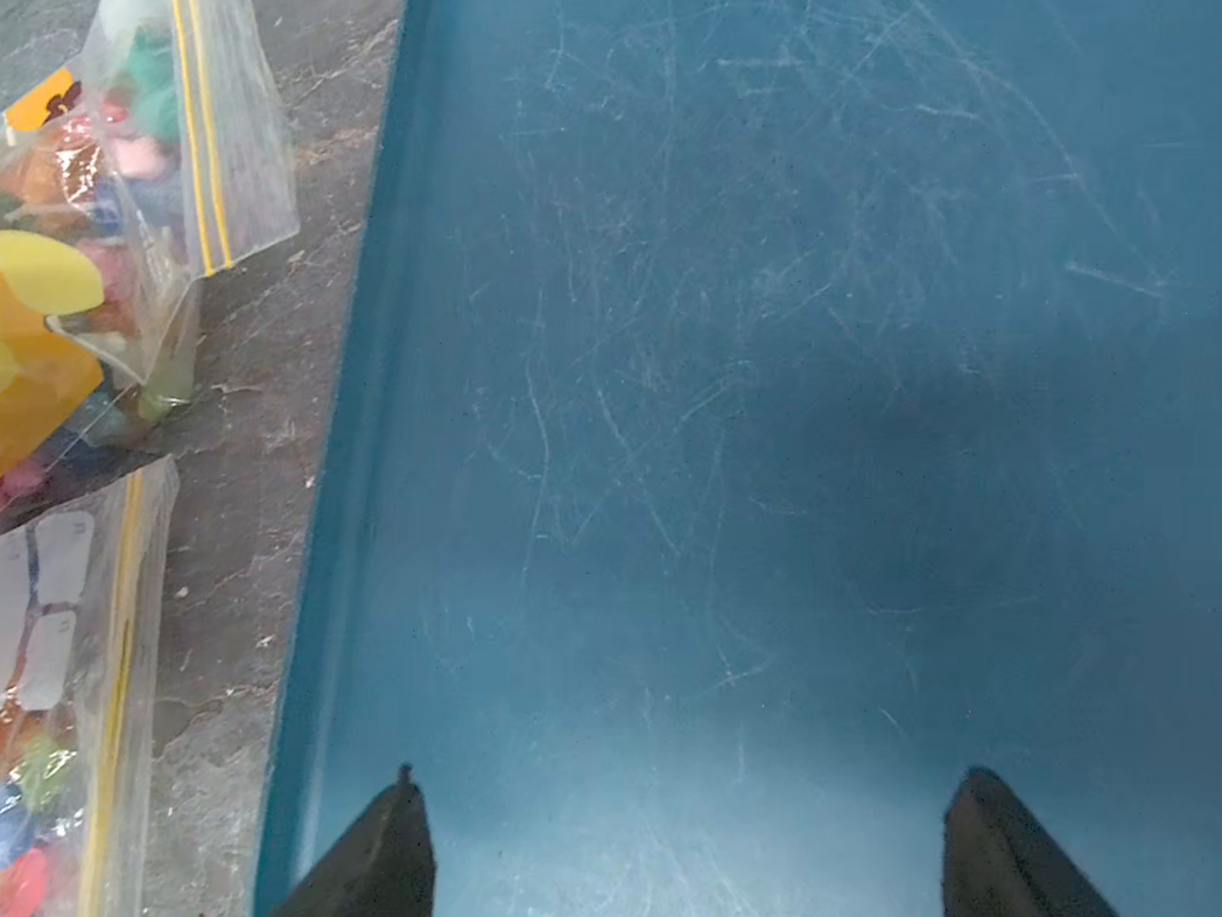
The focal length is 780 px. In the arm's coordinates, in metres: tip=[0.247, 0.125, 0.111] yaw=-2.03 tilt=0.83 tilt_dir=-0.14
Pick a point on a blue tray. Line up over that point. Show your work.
Blue tray: pixel (878, 428)
Spot straight below the gripper: (819, 765)
Gap right in the image: about 0.019 m
Gap up in the image: about 0.075 m
Image right, in the arm's axes = (cos(yaw), sin(yaw)) = (cos(-2.03), sin(-2.03)) = (-0.443, -0.896)
Image up, in the arm's axes = (-sin(yaw), cos(yaw)) = (0.896, -0.443)
Move = gap right * image right + gap up * image up = 0.019 * (-0.443, -0.896) + 0.075 * (0.896, -0.443) = (0.059, -0.050) m
Goal = tip + move = (0.247, 0.125) + (0.059, -0.050) = (0.306, 0.075) m
Length of the move = sqrt(0.059^2 + (-0.050)^2) = 0.077 m
Already lined up (within 0.02 m)? 0.077 >= 0.02, so no
